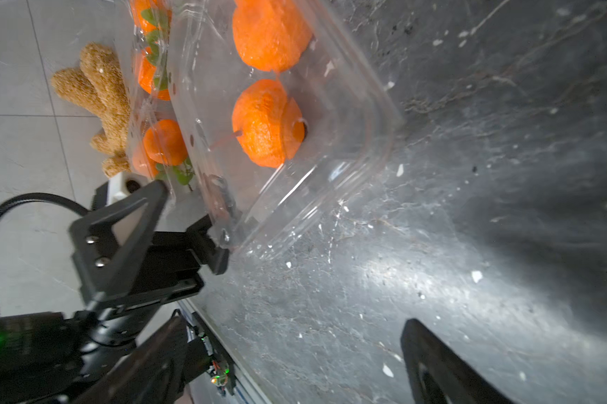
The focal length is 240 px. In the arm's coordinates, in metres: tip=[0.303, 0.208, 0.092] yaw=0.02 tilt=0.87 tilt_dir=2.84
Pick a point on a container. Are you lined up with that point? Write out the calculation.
Container: at (305, 189)
Spot straight below the gripper: (396, 261)
Error right in the image ≈ -0.081 m
Error up in the image ≈ 0.031 m
Image right, in the arm's axes = (cos(yaw), sin(yaw)) = (cos(0.02), sin(0.02)) = (1.000, 0.020)
Image up, in the arm's axes = (-sin(yaw), cos(yaw)) = (-0.020, 1.000)
Move = error right × image right + error up × image up = -0.081 × (1.000, 0.020) + 0.031 × (-0.020, 1.000) = (-0.082, 0.029) m
Goal = tip + move = (0.303, 0.208) + (-0.082, 0.029) = (0.221, 0.237) m
Length of the move = √((-0.082)² + 0.029²) = 0.087 m
Lined up (within 0.02 m)? 0.087 ≥ 0.02, so no
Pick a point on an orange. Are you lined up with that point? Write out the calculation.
Orange: at (270, 29)
Spot straight below the gripper: (396, 261)
Error right in the image ≈ -0.079 m
Error up in the image ≈ 0.136 m
Image right, in the arm's axes = (cos(yaw), sin(yaw)) = (cos(0.02), sin(0.02)) = (1.000, 0.020)
Image up, in the arm's axes = (-sin(yaw), cos(yaw)) = (-0.020, 1.000)
Move = error right × image right + error up × image up = -0.079 × (1.000, 0.020) + 0.136 × (-0.020, 1.000) = (-0.082, 0.134) m
Goal = tip + move = (0.303, 0.208) + (-0.082, 0.134) = (0.221, 0.342) m
Length of the move = √((-0.082)² + 0.134²) = 0.157 m
Lined up (within 0.02 m)? 0.157 ≥ 0.02, so no
